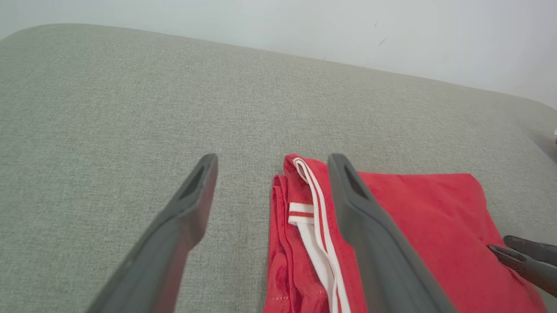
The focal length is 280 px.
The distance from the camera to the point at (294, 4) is 53.3 cm.
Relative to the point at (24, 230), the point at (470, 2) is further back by 39.4 cm.
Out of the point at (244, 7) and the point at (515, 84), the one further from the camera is the point at (515, 84).
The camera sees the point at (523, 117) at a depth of 47.6 cm.
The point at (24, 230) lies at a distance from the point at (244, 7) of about 50.5 cm.
